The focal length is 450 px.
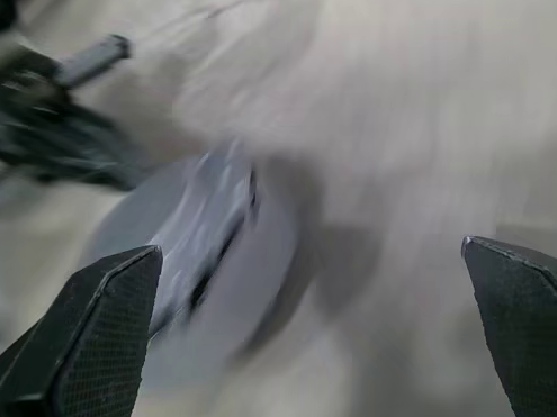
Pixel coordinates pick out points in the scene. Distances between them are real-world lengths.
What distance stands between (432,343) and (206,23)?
0.261 metres

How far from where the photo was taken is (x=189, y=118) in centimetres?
26.3

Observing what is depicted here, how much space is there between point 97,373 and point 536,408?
71mm

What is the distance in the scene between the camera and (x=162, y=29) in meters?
0.342

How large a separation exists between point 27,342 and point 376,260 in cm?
10.6

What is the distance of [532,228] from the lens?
12.3 centimetres

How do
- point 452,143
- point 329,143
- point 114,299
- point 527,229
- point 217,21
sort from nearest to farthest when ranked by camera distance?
point 114,299 → point 527,229 → point 452,143 → point 329,143 → point 217,21

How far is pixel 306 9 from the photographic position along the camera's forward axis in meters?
0.238

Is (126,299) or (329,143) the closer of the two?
(126,299)

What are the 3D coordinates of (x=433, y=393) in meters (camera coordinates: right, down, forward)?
(0.040, 0.048, 0.113)

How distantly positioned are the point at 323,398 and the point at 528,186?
8.7 centimetres

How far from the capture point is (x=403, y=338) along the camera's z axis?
4.96 inches

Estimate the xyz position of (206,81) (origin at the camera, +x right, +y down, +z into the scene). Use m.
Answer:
(-0.044, -0.077, 0.270)

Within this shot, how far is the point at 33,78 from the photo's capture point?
21.9 cm

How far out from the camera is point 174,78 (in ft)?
0.974

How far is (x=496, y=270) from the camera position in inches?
3.44

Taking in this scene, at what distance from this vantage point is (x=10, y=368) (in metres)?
0.059

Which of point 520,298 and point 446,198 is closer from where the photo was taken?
point 520,298

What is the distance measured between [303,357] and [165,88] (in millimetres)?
218

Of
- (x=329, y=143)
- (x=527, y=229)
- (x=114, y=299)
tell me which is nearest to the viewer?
(x=114, y=299)

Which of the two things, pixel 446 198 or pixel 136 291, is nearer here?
pixel 136 291

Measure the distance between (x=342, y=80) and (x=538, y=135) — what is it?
8.7 centimetres

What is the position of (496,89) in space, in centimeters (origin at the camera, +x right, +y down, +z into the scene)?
(7.3, -4.0, 14.9)
